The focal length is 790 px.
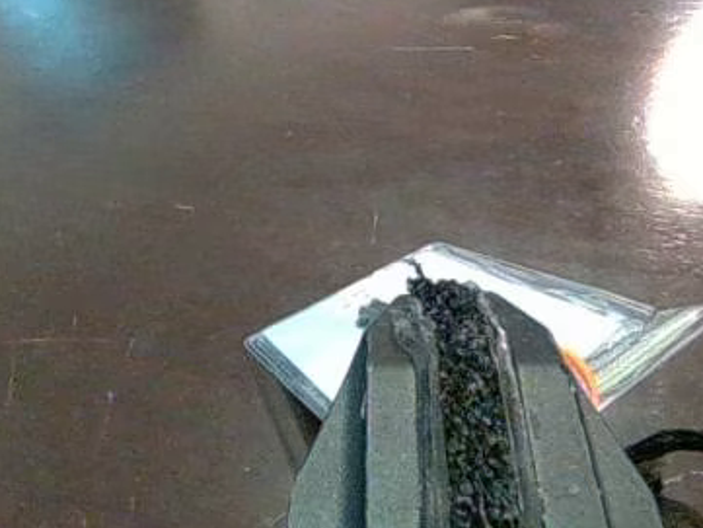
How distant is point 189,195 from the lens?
0.805ft

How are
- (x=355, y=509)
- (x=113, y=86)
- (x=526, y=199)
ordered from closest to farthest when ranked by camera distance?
1. (x=355, y=509)
2. (x=526, y=199)
3. (x=113, y=86)

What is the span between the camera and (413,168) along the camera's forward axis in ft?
0.79

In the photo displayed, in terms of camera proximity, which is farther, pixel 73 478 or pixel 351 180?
pixel 351 180

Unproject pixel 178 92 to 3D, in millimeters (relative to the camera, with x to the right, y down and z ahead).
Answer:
(-65, -64, 295)

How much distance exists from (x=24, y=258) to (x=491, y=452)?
0.19 meters

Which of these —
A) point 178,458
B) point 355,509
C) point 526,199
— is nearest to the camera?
point 355,509

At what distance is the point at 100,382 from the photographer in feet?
0.63

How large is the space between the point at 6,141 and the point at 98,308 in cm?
10.6

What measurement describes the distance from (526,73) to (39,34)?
0.22 meters

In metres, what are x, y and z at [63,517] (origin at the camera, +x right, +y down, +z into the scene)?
(-0.059, 0.052, 0.166)

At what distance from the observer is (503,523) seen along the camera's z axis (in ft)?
0.24

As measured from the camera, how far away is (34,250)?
0.23m

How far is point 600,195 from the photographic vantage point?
22.0 centimetres

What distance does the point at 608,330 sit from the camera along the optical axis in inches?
7.26

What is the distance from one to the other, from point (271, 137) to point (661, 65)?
13.7 cm

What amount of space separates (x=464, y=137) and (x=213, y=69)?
0.11m

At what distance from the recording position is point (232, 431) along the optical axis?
17.6cm

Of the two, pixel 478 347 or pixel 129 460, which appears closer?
pixel 478 347

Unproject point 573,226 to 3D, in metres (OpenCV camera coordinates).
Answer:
(0.060, -0.010, 0.212)

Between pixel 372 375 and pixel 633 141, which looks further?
pixel 633 141

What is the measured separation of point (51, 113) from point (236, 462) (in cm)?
18.0

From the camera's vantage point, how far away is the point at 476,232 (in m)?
0.22
